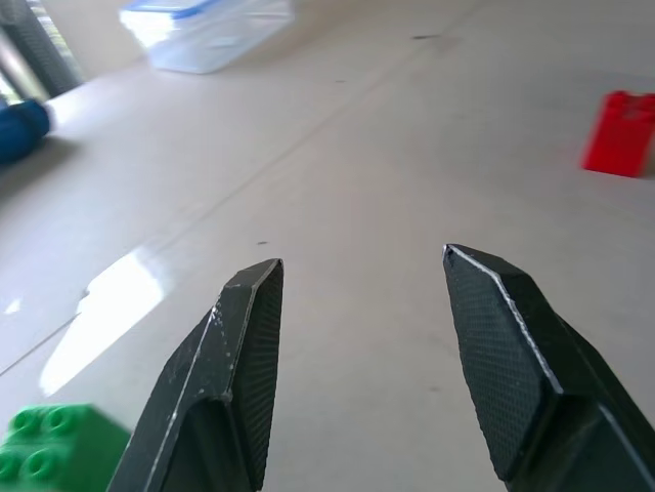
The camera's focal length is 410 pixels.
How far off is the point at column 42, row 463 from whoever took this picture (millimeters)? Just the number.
143
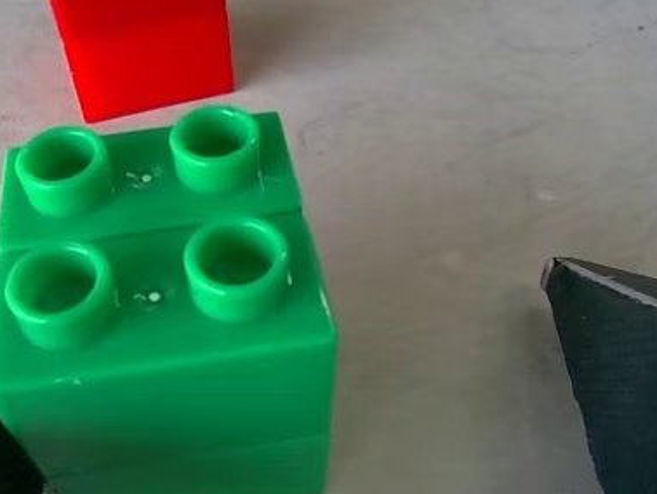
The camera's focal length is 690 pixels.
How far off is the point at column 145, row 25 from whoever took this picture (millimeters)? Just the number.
119
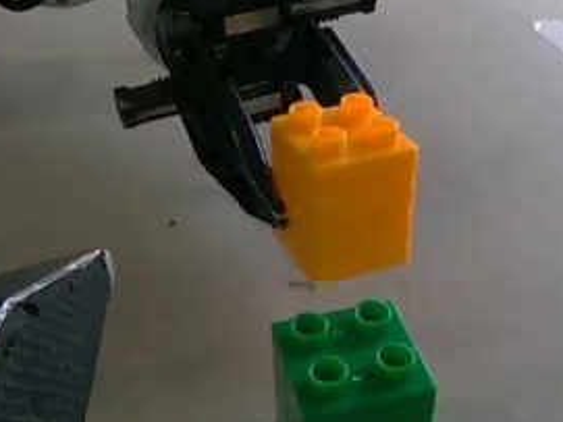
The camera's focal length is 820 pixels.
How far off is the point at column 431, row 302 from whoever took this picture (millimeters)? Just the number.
259
